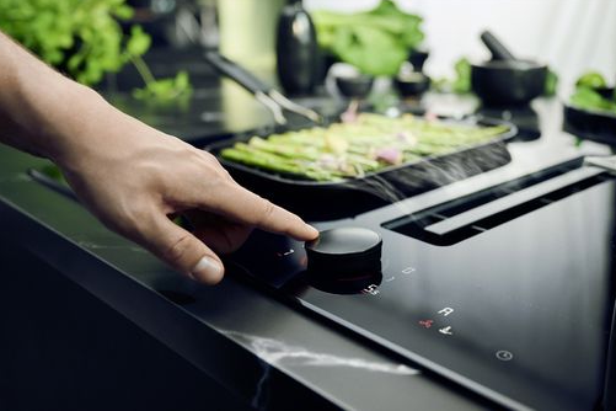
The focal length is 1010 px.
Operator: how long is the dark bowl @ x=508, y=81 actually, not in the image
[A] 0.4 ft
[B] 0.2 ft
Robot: [A] 0.4 ft
